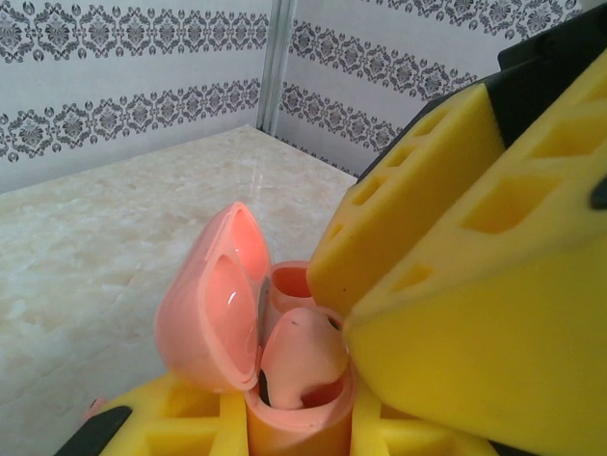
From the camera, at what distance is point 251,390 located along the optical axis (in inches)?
2.61

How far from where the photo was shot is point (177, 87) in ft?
2.31

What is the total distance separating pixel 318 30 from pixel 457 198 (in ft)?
2.68

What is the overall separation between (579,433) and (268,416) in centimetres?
4.3

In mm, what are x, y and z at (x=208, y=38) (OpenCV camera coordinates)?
(-179, -359, 711)

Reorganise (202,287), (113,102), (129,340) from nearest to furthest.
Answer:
(202,287), (129,340), (113,102)

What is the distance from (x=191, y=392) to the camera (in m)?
0.07

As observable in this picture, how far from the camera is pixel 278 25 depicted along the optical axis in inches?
32.31

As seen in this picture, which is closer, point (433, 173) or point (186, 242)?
point (433, 173)

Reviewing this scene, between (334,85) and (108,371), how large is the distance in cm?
69.5

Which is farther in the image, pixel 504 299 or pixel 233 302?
pixel 233 302

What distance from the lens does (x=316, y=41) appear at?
0.81m

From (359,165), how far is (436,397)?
0.83 metres

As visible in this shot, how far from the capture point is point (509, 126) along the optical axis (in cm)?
9.1

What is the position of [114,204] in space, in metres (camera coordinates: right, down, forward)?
(-0.279, -0.034, 0.552)

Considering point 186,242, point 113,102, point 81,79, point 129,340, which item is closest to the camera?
point 129,340

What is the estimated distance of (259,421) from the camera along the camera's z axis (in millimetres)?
63

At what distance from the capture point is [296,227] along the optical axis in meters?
0.60

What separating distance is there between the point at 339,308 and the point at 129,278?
16.65 inches

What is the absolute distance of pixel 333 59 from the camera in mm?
800

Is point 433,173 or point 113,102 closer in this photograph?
point 433,173

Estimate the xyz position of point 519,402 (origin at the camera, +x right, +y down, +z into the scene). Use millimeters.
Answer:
(25, 20, 44)

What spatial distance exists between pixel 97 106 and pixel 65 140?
73 mm
